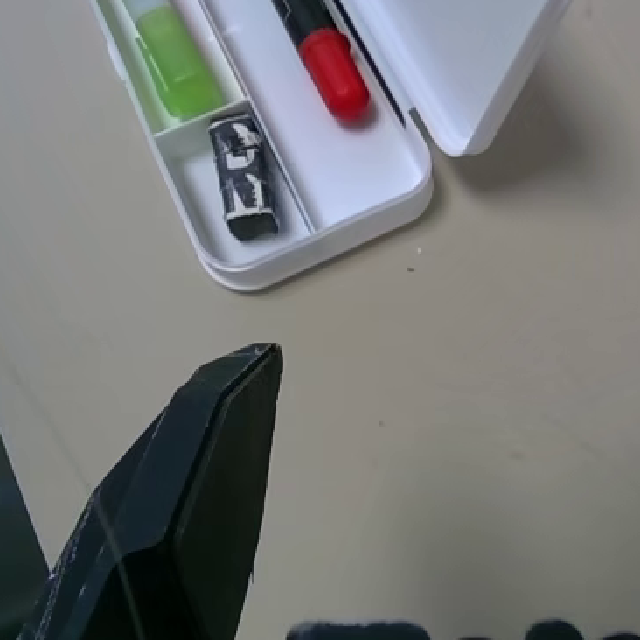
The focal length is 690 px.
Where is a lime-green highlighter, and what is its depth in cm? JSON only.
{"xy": [187, 91], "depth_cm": 23.9}
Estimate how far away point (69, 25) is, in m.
0.267
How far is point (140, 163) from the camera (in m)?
0.248
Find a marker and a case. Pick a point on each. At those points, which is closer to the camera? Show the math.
Marker: pixel (324, 48), depth ≈ 24.6 cm
Case: pixel (448, 0), depth ≈ 21.7 cm
Comparison: 21.7 < 24.6
Closer to the camera: case
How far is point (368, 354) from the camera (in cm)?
22.5
